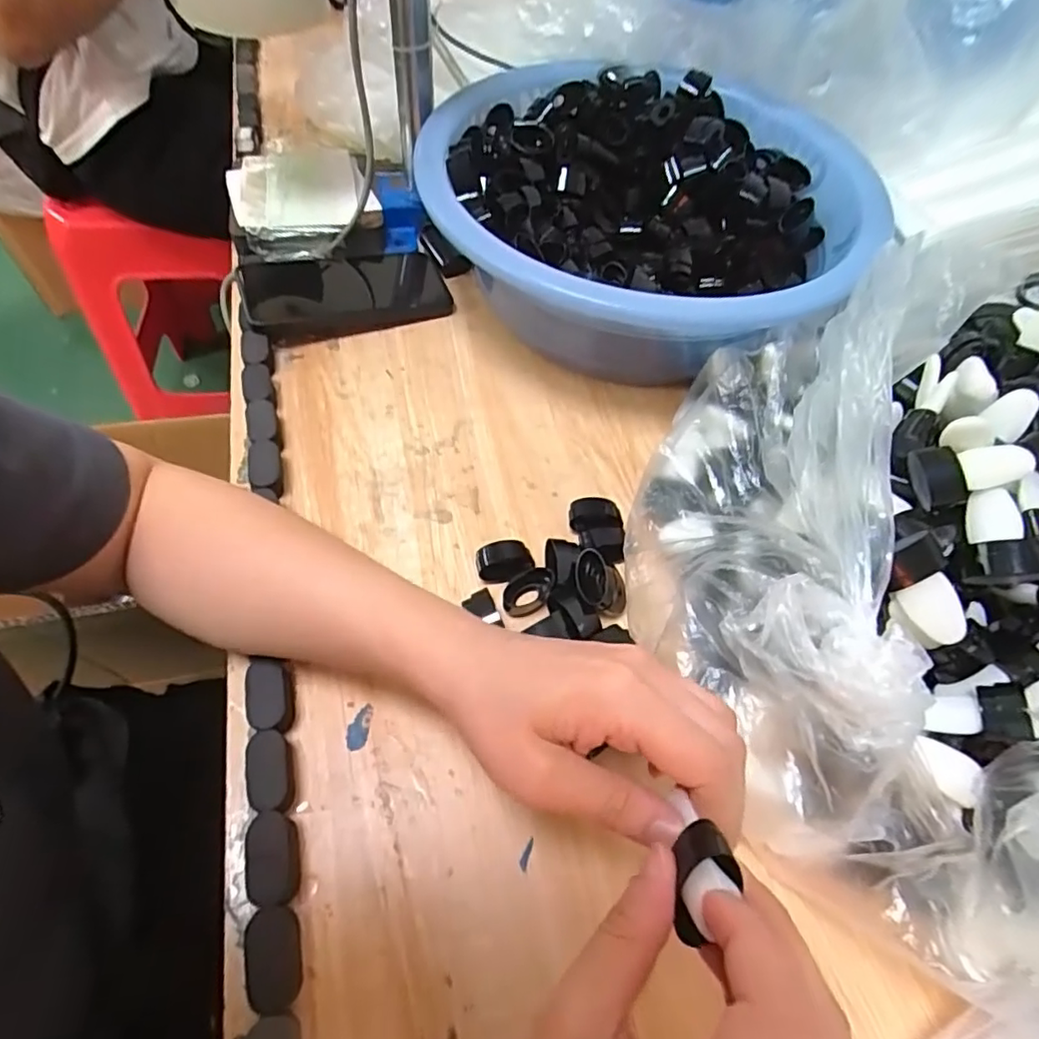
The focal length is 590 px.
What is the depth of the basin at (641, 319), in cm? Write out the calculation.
Edge pixels: (414, 150), (895, 232)
Physical span ≈ 40.1 cm
Span in the image = √((895 − 414)² + (232 − 150)²) = 488 px
Depth = focal length × physical span ÷ span in the image = 590 × 40.1 ÷ 488 = 48.5 cm
